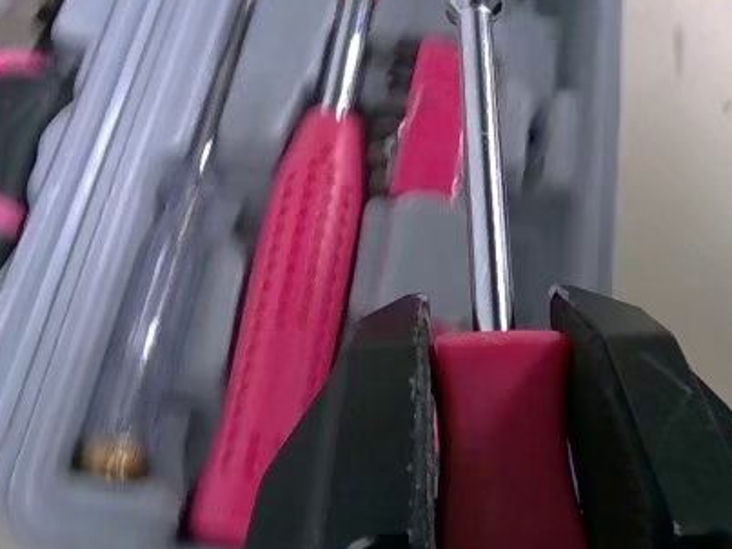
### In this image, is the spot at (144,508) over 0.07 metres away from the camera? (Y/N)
Y

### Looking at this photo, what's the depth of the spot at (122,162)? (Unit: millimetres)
163 millimetres

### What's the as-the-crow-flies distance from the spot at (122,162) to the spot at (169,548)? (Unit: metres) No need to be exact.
0.08 metres

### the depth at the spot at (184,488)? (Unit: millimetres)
149 millimetres

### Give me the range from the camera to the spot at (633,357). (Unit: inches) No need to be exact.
3 inches

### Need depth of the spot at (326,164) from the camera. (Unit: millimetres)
166 millimetres

